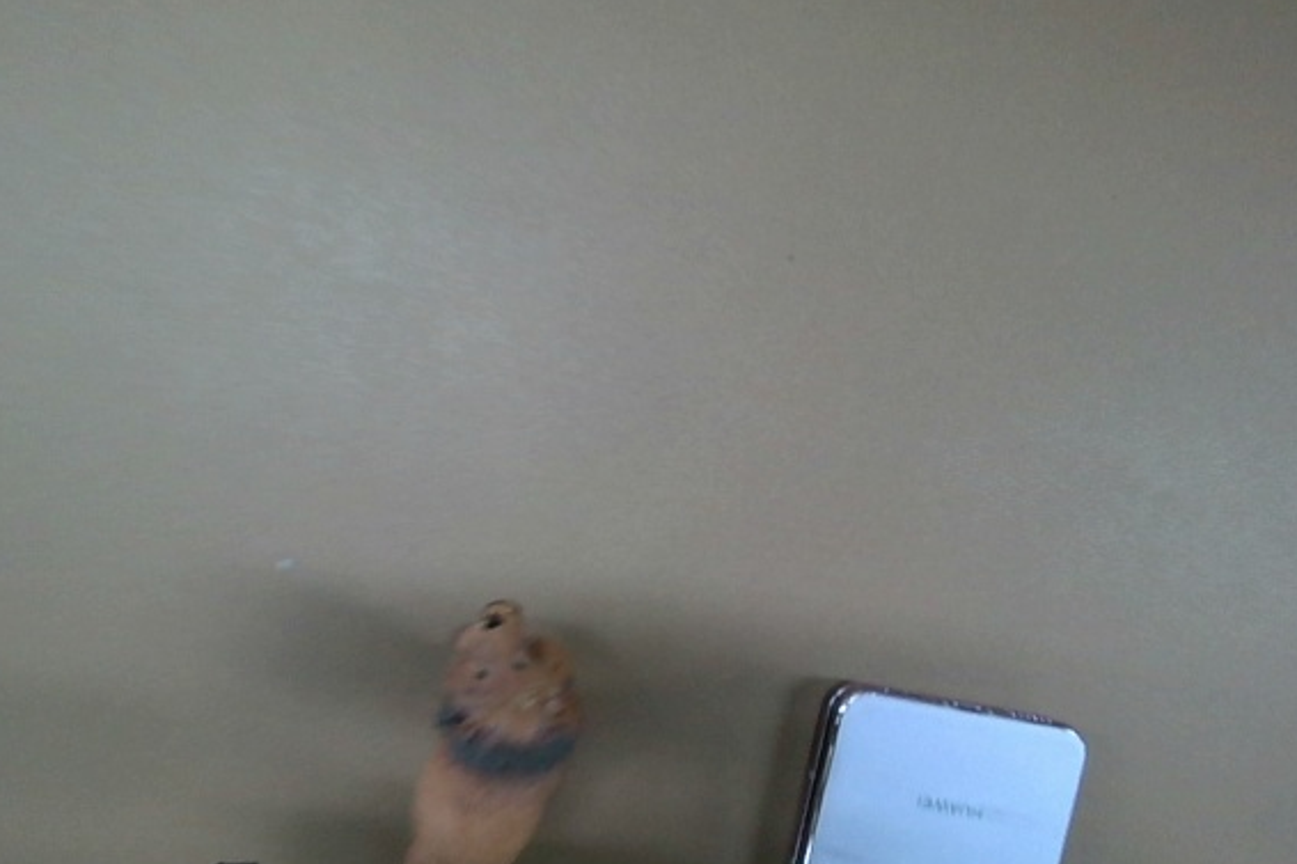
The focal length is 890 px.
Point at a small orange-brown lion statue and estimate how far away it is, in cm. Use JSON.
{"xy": [486, 794], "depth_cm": 20.9}
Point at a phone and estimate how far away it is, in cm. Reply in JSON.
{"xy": [947, 842], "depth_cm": 24.9}
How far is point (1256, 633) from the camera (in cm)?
27.0
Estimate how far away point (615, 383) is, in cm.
25.0
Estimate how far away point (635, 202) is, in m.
0.25
